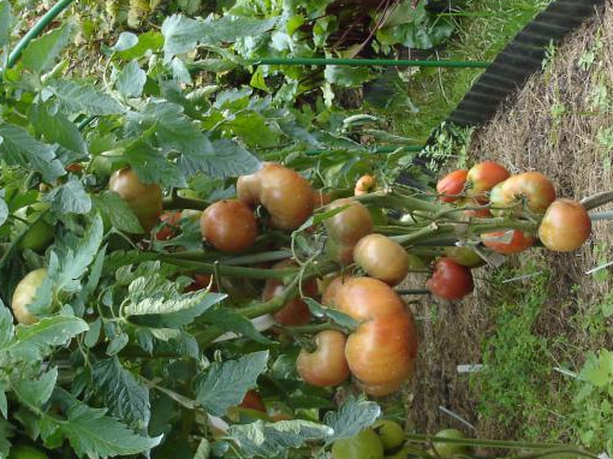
Teleop here, how wide is the orange ripening tomato at (384, 350) so I can set the jaws? 8.6 cm
The orange ripening tomato at (384, 350) to the serrated leaf at (101, 434), how far? 31.2 cm
